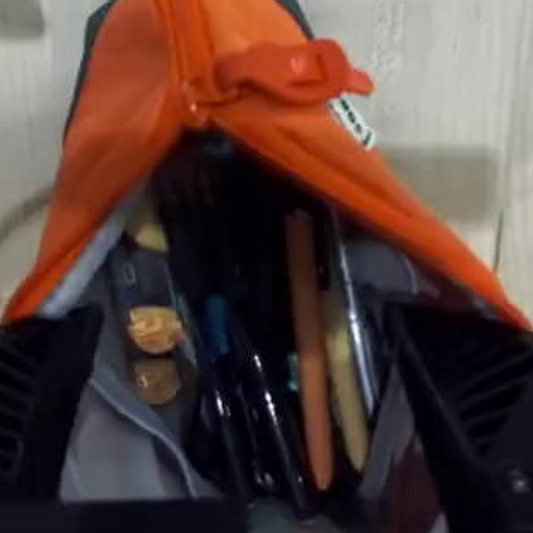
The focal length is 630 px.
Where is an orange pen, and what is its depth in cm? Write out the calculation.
Location: (308, 356)
Edges: (298, 212), (324, 489)
Size in pixels = √((324 - 298)² + (489 - 212)²) = 278 px
Real size ≈ 10.7 cm
Depth = focal length · real size / size in pixels = 630 · 10.7 / 278 = 24.2 cm
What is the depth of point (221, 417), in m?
0.241
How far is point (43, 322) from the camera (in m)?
0.186
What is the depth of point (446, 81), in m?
0.248
